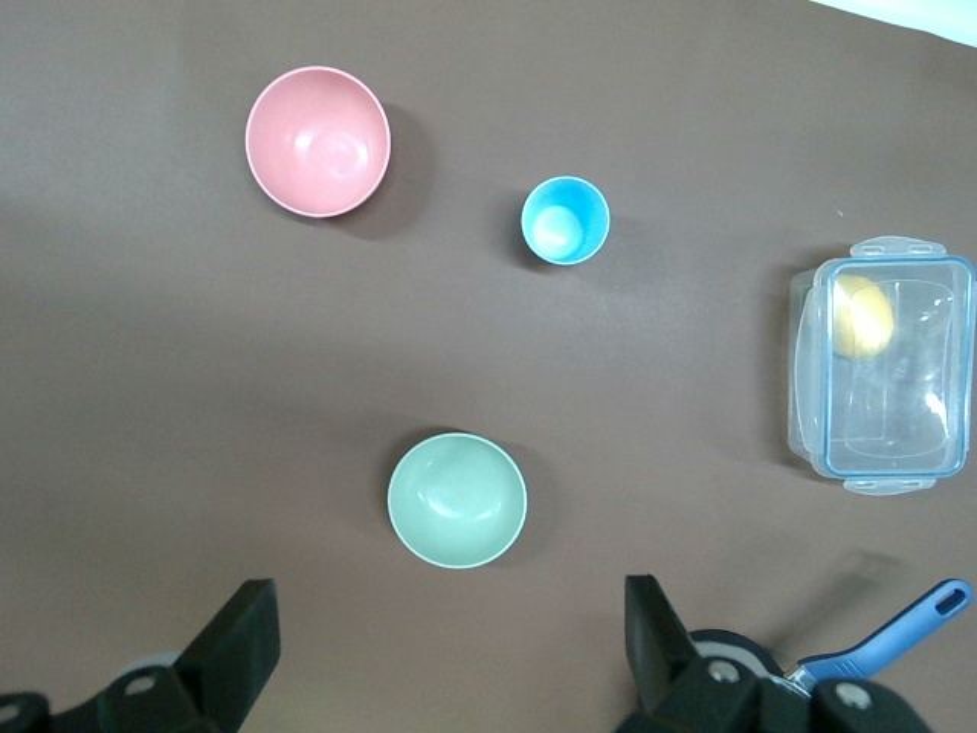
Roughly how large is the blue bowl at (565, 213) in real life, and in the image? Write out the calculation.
Physical span ≈ 8.5 cm
Edges: (566, 176), (566, 264)
Span in pixels = 264 − 176 = 88 px
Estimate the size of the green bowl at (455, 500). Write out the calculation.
Physical span ≈ 13.8 cm
Edges: (408, 452), (505, 549)
Span in pixels = √((505 − 408)² + (549 − 452)²) = 137 px
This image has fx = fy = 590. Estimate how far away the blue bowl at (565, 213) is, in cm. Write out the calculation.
Distance from the camera = focal length × physical span / span in pixels = 590 × 8.5 / 88 = 57.0 cm
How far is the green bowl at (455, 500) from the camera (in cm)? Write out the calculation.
Distance from the camera = focal length × physical span / span in pixels = 590 × 13.8 / 137 = 59.4 cm
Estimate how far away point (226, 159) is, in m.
0.595
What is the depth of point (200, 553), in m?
0.636
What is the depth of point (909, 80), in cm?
57.1
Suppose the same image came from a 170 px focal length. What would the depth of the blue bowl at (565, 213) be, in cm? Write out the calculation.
Distance from the camera = focal length × physical span / span in pixels = 170 × 8.5 / 88 = 16.4 cm
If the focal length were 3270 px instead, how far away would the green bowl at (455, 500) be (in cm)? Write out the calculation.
Distance from the camera = focal length × physical span / span in pixels = 3270 × 13.8 / 137 = 329.4 cm
